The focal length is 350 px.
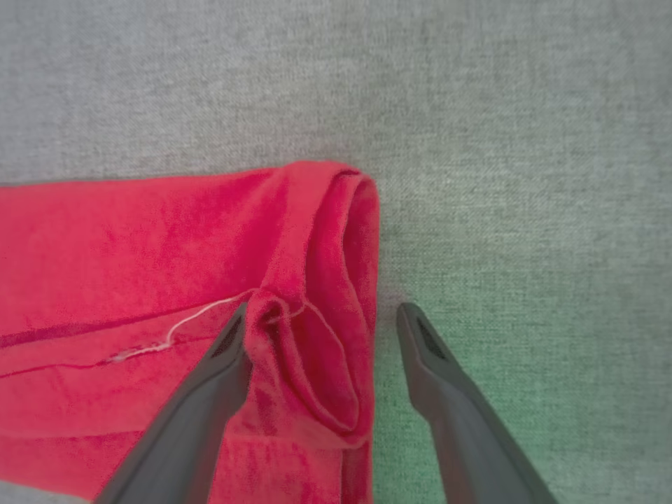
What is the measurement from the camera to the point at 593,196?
0.102 m

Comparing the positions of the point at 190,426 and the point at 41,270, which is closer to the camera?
the point at 190,426

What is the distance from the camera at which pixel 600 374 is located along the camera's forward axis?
0.101 metres

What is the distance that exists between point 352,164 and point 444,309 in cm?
5.4

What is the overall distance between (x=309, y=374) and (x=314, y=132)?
77mm

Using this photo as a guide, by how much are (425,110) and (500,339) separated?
0.074 meters

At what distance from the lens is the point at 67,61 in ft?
0.407

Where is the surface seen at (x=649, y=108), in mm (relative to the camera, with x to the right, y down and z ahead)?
(92, -42, 100)

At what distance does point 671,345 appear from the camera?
0.099 metres

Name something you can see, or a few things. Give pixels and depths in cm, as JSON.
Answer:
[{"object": "garment", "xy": [52, 246], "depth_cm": 11.5}]

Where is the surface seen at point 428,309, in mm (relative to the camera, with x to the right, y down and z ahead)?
(29, 18, 108)

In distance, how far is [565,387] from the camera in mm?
103

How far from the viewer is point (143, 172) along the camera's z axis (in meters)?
0.120

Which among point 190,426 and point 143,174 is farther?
point 143,174

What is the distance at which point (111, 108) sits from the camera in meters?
0.122

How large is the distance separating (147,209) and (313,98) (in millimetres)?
66

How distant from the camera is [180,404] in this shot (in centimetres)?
6.7
